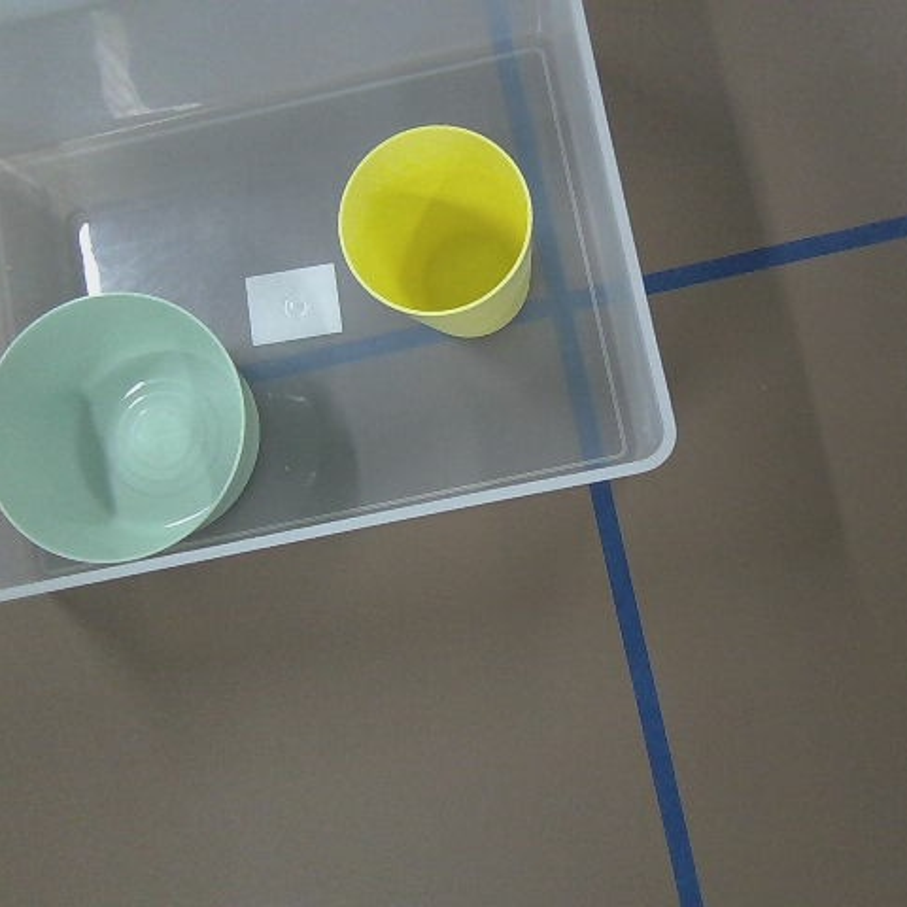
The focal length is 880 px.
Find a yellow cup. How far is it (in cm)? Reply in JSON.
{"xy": [435, 218], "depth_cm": 40.6}
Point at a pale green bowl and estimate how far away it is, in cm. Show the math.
Location: (116, 414)
Edges: (45, 316), (179, 540)
Apparent size = √((179 - 45)² + (540 - 316)²) = 261 px
Real size ≈ 11.4 cm
Distance = focal length × real size / apparent size = 880 × 11.4 / 261 = 38.4 cm
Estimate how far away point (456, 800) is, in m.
0.400
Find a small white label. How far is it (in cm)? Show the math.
Location: (293, 303)
Edges: (249, 311), (337, 297)
Apparent size = √((337 - 249)² + (311 - 297)²) = 89 px
Real size ≈ 4.4 cm
Distance = focal length × real size / apparent size = 880 × 4.4 / 89 = 43.5 cm
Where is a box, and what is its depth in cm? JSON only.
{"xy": [163, 146], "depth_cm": 43.9}
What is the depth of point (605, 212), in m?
0.358
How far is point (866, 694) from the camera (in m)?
0.395
